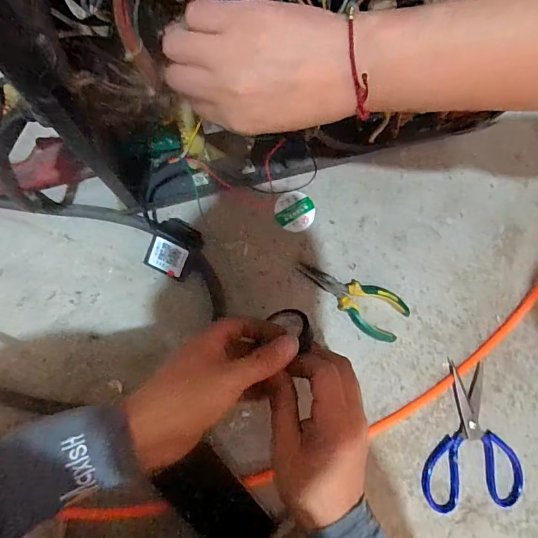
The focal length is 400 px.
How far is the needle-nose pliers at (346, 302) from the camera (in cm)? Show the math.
Edge pixels: (306, 263), (404, 316)
True span across the line of sight ≈ 14.6 cm
Apparent span = sqrt((404 - 306)^2 + (316 - 263)^2) = 111 px
Depth = focal length * true span / apparent span = 400 * 14.6 / 111 = 52.6 cm
